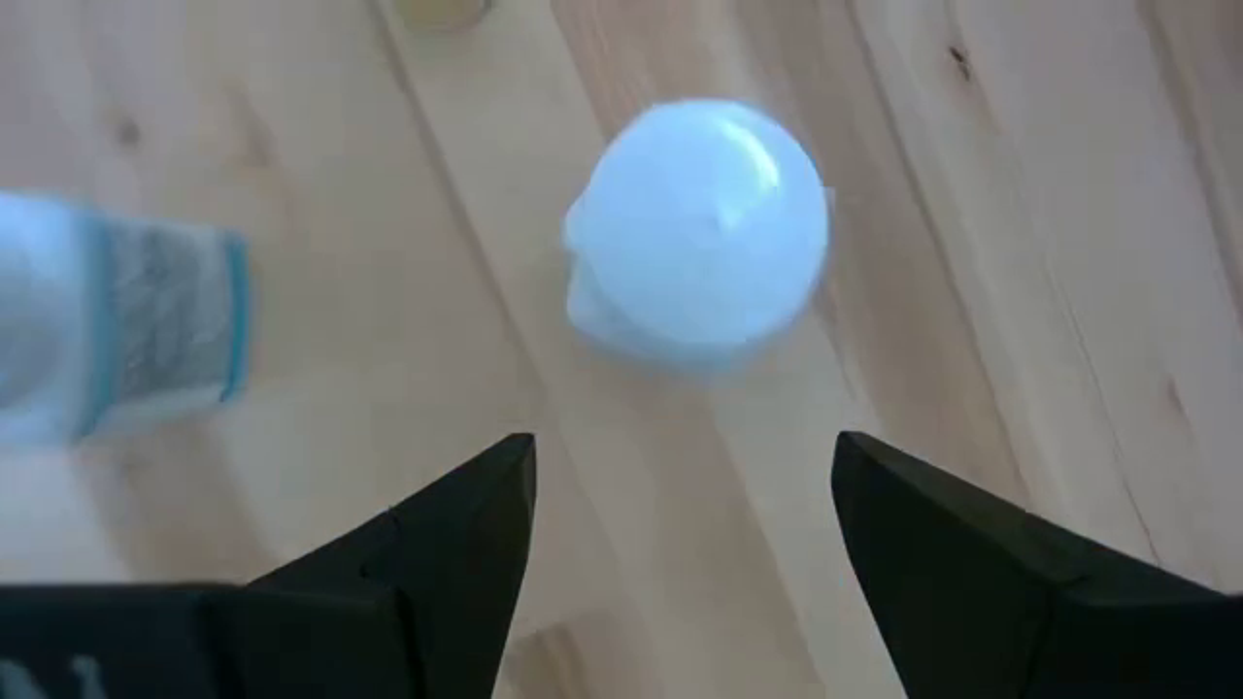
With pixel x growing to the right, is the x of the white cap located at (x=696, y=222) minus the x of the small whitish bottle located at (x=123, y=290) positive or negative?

positive

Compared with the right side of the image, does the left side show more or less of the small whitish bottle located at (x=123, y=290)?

more

